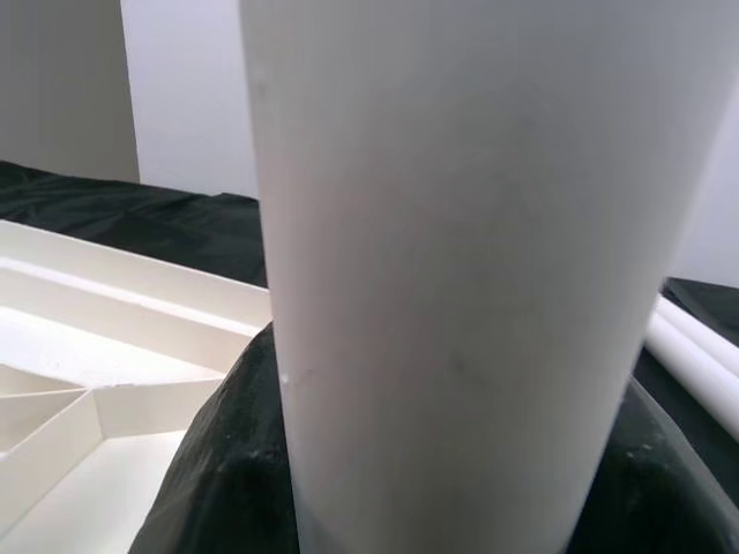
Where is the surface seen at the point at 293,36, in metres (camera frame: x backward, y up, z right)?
(-0.045, 0.023, -0.007)

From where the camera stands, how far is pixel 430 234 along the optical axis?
4.8 centimetres

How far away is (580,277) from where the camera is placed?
2.01 inches

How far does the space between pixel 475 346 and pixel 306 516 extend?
33 millimetres

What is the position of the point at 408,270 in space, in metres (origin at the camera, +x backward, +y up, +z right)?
(-0.050, 0.000, 0.004)

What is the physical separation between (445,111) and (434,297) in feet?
0.063

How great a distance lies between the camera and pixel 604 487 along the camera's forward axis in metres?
0.060

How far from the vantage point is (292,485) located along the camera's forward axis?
2.43 inches

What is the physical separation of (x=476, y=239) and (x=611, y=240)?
0.015m

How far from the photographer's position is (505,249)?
0.048m

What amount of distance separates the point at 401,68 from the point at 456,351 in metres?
0.030

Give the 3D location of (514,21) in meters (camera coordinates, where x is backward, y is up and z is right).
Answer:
(-0.041, 0.022, 0.013)

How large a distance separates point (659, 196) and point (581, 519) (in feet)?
0.140

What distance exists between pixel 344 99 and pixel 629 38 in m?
0.026

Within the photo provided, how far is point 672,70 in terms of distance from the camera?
0.146 feet

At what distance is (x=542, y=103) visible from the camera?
43mm

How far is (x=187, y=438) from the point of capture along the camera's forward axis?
6.4 centimetres

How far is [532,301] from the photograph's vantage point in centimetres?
5.1
